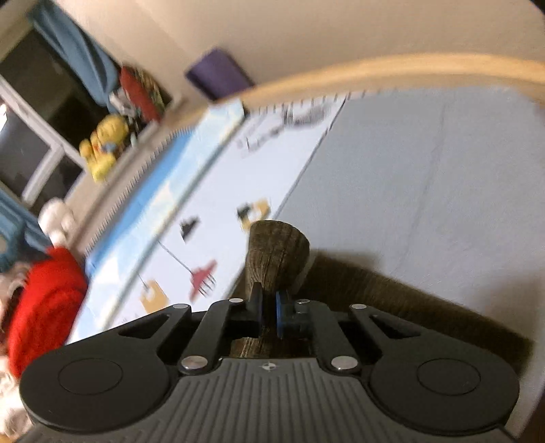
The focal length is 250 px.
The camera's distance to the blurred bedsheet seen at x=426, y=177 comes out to 24.0cm.
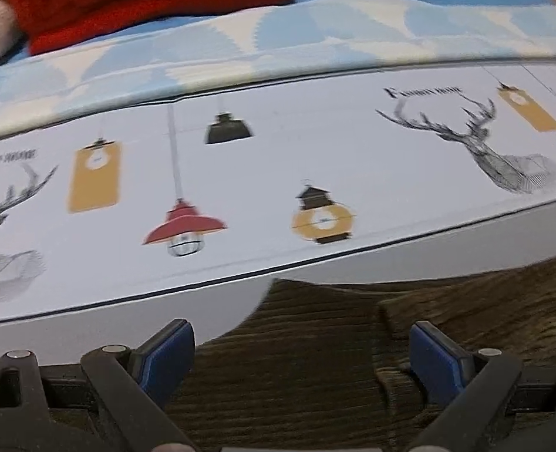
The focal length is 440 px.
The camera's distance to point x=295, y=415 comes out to 27.2cm.
